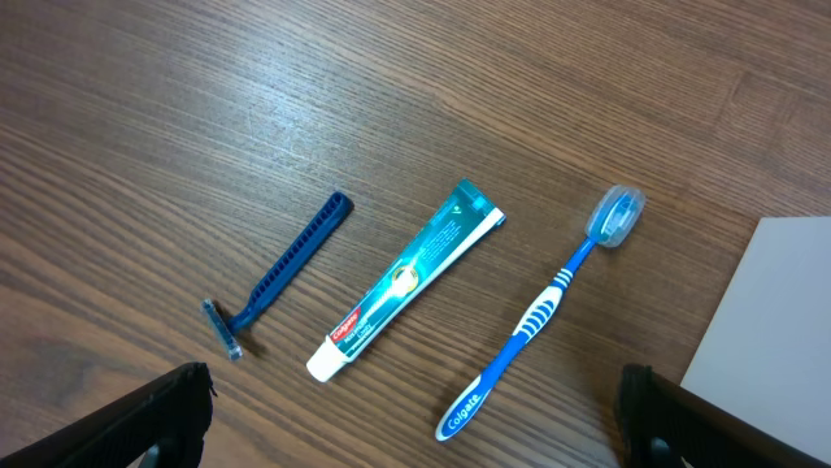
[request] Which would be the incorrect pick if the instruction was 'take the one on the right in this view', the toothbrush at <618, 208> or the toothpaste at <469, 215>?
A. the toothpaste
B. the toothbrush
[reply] A
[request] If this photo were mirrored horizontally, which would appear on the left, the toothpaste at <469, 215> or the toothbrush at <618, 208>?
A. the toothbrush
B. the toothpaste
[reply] A
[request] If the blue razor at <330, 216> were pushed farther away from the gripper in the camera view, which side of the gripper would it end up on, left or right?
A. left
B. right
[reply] A
